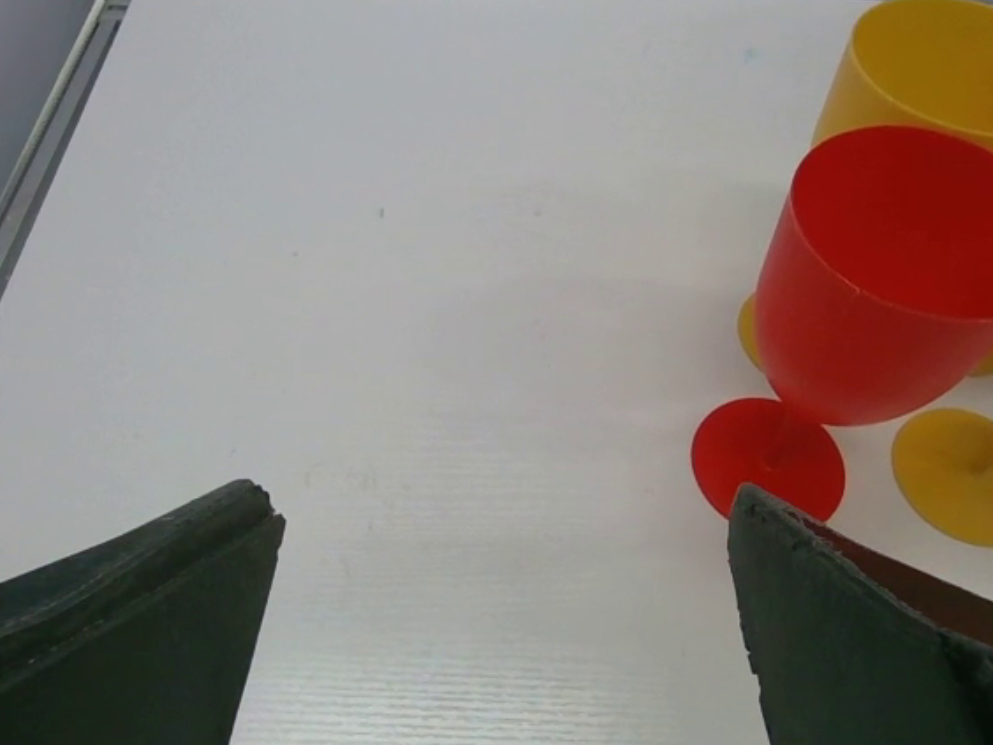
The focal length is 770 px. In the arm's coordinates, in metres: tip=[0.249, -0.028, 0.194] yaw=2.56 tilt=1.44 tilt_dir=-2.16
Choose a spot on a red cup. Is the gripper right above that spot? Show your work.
Red cup: pixel (919, 240)
Going straight down, the gripper lands at: (492, 693)
Error right in the picture ≈ 0.147 m
Error up in the picture ≈ 0.129 m
Picture right, in the arm's axes = (cos(yaw), sin(yaw)) = (cos(2.56), sin(2.56)) = (-0.836, 0.549)
Picture up, in the arm's axes = (-sin(yaw), cos(yaw)) = (-0.549, -0.836)
Move = error right · picture right + error up · picture up = 0.147 · (-0.836, 0.549) + 0.129 · (-0.549, -0.836) = (-0.194, -0.027) m
Target = tip + move = (0.249, -0.028) + (-0.194, -0.027) = (0.055, -0.055) m
Length of the move = √((-0.194)² + (-0.027)²) = 0.196 m
Lined up (within 0.02 m)? 0.196 ≥ 0.02, so no
